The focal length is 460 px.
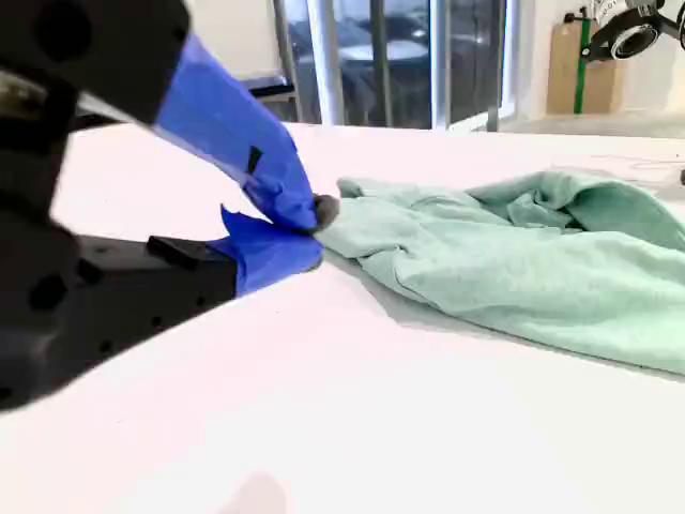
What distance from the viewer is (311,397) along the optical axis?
0.18 meters

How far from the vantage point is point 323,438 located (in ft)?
0.53

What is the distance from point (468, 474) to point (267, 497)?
61 millimetres

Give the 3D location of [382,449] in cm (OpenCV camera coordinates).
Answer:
(0.5, 7.4, 15.5)

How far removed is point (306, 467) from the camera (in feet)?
0.49

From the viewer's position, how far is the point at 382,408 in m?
0.17

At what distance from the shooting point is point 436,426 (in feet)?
0.53

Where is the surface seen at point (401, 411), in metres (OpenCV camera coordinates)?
(0.013, 0.066, 0.170)

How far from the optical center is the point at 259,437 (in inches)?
6.40

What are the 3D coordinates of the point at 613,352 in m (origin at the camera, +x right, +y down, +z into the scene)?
(0.100, 0.047, 0.190)

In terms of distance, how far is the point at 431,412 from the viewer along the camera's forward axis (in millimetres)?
169

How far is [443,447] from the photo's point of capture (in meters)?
0.15

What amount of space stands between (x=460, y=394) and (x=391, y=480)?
0.153ft

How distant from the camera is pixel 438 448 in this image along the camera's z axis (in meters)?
0.15
